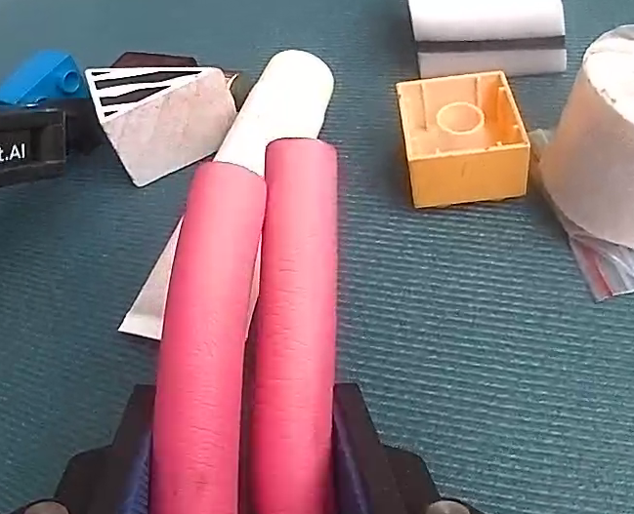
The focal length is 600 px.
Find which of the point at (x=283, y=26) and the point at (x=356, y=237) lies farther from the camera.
the point at (x=283, y=26)
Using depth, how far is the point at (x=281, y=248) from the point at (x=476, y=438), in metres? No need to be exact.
about 0.06 meters
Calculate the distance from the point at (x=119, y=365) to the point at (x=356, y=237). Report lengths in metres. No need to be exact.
about 0.07 meters
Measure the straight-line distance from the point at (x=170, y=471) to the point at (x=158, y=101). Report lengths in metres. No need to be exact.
about 0.12 meters
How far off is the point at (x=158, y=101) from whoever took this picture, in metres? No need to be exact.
about 0.17 meters
